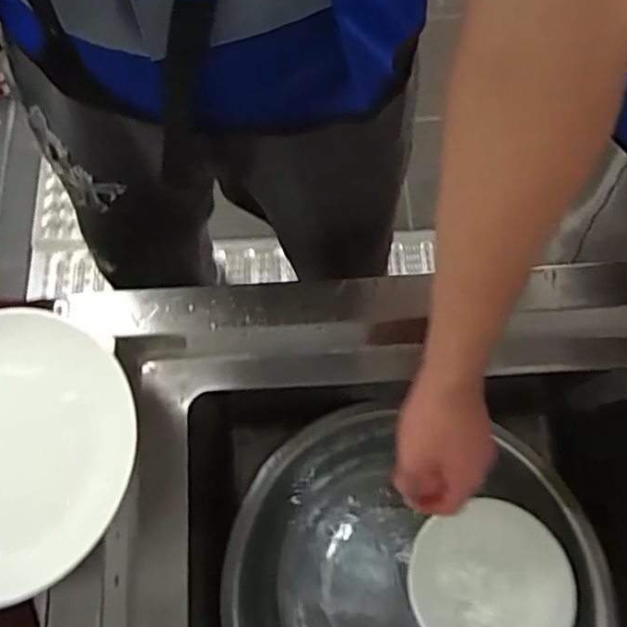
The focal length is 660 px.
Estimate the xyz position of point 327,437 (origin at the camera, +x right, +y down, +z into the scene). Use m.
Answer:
(0.013, 0.128, 0.719)

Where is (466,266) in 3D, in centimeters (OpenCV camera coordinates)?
(9.3, -3.1, 40.7)

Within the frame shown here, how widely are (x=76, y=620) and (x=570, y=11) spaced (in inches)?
19.99

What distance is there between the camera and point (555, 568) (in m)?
0.655

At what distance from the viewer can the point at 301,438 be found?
27.55 inches

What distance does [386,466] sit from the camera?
751mm

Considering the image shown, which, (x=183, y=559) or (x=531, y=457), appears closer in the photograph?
(x=183, y=559)

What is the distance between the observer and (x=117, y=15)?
371 millimetres

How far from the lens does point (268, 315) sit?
571mm

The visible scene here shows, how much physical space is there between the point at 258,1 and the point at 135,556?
422 mm

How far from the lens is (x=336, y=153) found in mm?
553

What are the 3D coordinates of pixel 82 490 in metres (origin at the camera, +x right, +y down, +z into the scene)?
(-0.162, 0.121, 0.466)

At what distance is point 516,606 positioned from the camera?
0.666 meters

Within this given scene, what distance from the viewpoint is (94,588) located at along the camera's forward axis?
0.508m

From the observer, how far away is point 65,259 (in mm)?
1402

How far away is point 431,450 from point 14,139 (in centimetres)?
134.5

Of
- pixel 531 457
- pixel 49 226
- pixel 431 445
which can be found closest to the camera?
pixel 431 445

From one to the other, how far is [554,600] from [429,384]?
0.301 m

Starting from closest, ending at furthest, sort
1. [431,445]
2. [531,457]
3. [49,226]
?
[431,445], [531,457], [49,226]

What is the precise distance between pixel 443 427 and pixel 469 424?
19mm

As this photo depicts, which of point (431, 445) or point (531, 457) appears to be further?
point (531, 457)

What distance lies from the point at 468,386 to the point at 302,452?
0.278 metres
